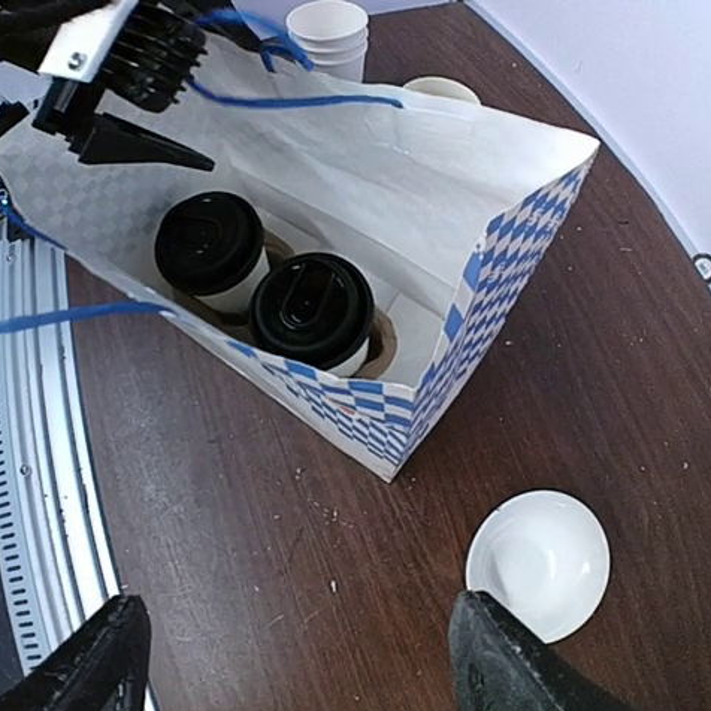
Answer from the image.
**To centre the black lid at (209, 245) in the shot, which way should the camera pan, left or right?**
left

**If the image is split into two equal columns numbered 0 and 1 from the right, which holds the black lid, column 1 or column 0?**
column 1

**If the white bowl at (538, 556) were shoved to the left across the picture, would it head toward the edge or the middle?**
the middle

